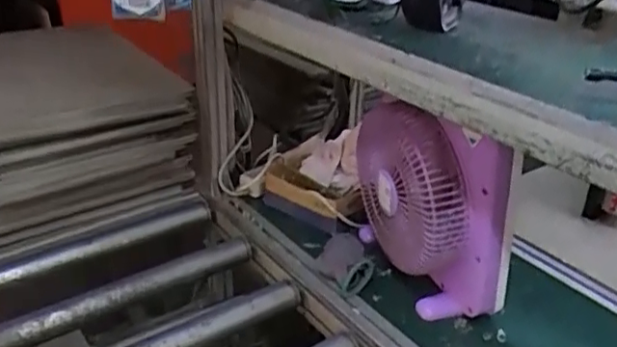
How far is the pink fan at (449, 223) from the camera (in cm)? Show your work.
Edge pixels: (427, 111), (427, 320)
Physical size ≈ 31.9 cm
Size in the image = 320 − 111 = 209 px
Focal length ≈ 620 px
Distance from the camera = focal length × physical size / size in the image = 620 × 31.9 / 209 = 94.6 cm
